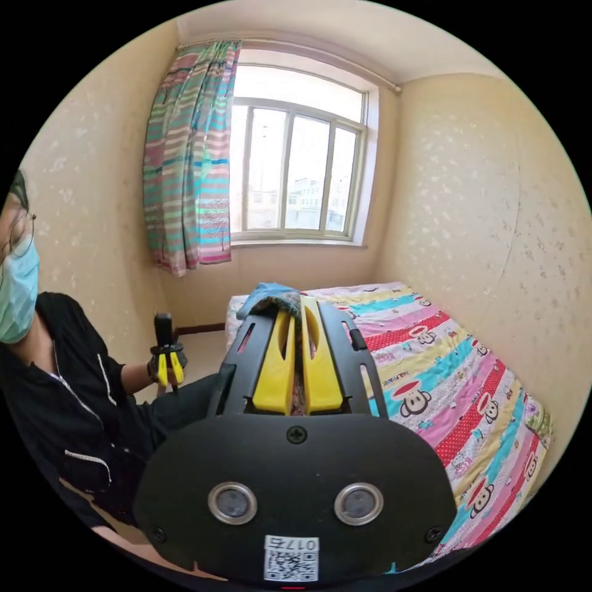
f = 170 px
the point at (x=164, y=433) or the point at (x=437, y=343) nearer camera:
the point at (x=164, y=433)
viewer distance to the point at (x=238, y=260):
1.50 m
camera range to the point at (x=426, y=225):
1.29 m
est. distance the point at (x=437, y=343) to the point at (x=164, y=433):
1.53 m
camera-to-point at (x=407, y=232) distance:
1.52 m
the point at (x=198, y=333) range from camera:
1.71 m
